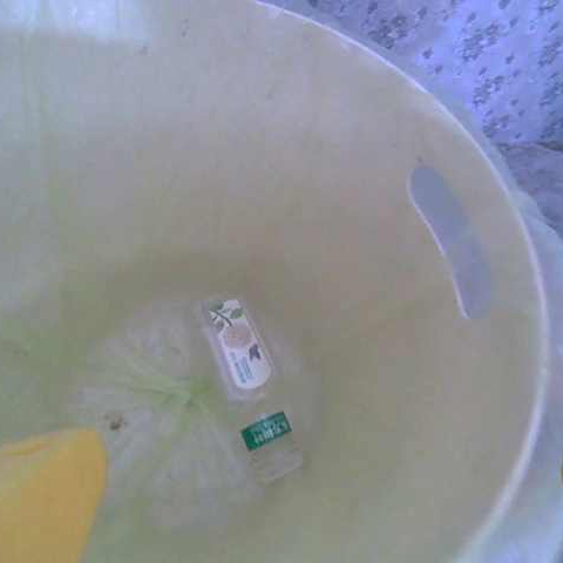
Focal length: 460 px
Prompt: Is the gap between the fingertips and the bin at (392, 352) smaller than 110 millimetres? Return a boolean.
Response: false

